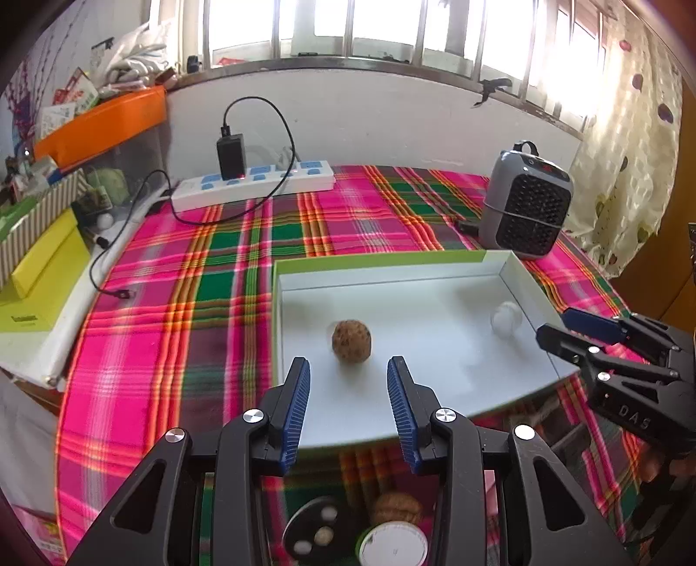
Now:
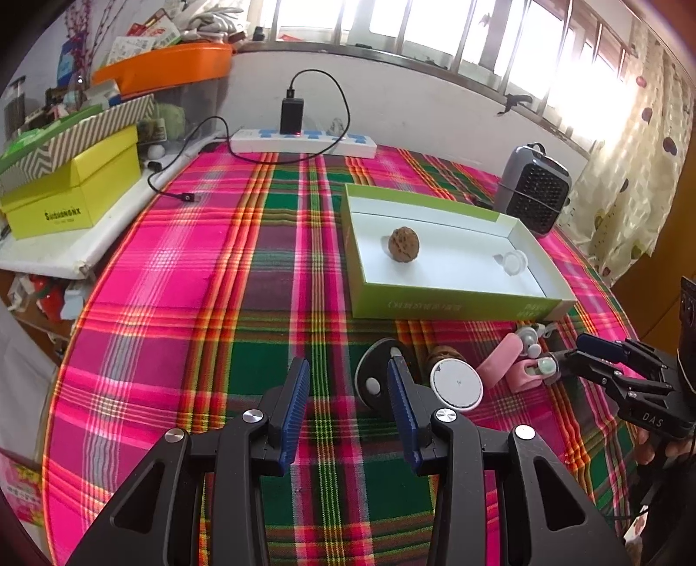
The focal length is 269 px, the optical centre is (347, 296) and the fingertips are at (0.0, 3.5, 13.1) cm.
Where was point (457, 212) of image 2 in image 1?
[428, 262]
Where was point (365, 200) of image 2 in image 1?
[301, 276]
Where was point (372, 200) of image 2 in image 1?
[311, 273]
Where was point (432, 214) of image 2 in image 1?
[394, 271]
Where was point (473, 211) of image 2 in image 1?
[451, 254]
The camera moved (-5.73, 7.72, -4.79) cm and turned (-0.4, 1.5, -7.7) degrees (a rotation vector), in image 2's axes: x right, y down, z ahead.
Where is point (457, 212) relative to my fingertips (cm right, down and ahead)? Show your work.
Same point in image 1: (428, 262)
Lens distortion: too large to triangulate
Depth: about 28.7 cm
Right of the camera: about 12.9 cm
Down from the camera: about -9.9 cm
Offset = (right, down, depth) - fingertips = (12.9, -9.9, 28.7) - (0.0, 3.5, 13.1) = (12.9, -13.4, 15.6) cm
Between the fingers? no
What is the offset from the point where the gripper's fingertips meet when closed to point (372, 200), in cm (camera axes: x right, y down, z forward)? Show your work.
Same point in image 1: (311, 273)
Lens distortion: too large to triangulate
Depth: about 27.5 cm
Right of the camera: about 2.6 cm
Down from the camera: about -10.3 cm
Offset = (right, down, depth) - fingertips = (2.6, -10.3, 27.5) - (0.0, 3.5, 13.1) = (2.6, -13.8, 14.4) cm
Between the fingers? no
